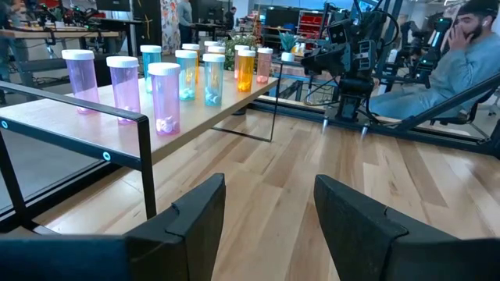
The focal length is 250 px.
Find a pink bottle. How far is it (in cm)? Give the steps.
Position in the image: (164, 70)
Endpoints: (164, 62), (164, 134)
Size in pixels = 134 - 62 = 72 px
Physical size ≈ 6.4 cm
Distance = focal length · physical size / size in pixels = 250 · 6.4 / 72 = 22.2 cm
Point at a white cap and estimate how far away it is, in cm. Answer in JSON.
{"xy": [73, 55], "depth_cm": 24.1}
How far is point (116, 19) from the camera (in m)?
3.947
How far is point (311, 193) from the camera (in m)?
0.423
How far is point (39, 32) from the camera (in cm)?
269.0
